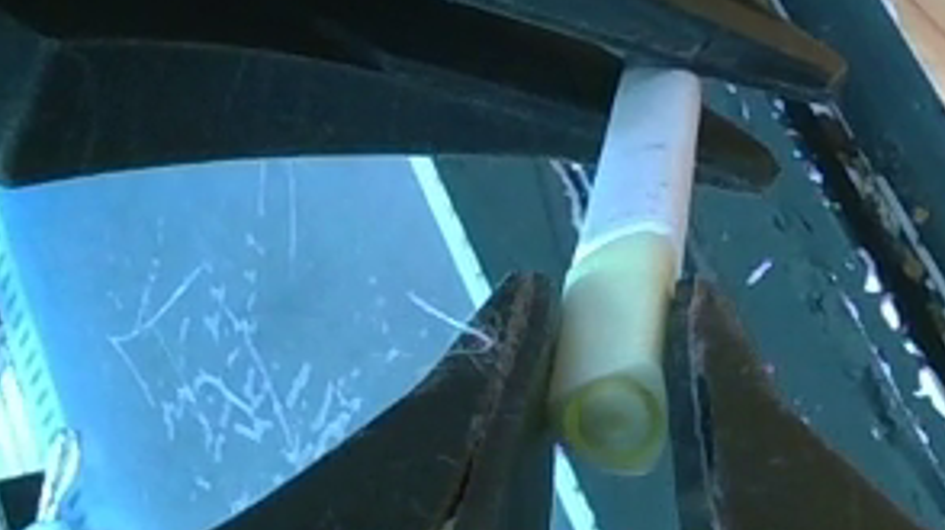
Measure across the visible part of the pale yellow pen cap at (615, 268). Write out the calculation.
Actual span ~ 1.2 cm
Edges: (574, 263), (679, 276)
Span in the image = sqrt((679 - 574)**2 + (276 - 263)**2) = 106 px
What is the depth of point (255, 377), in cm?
49.2
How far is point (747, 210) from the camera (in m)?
0.314
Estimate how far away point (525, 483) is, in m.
0.105
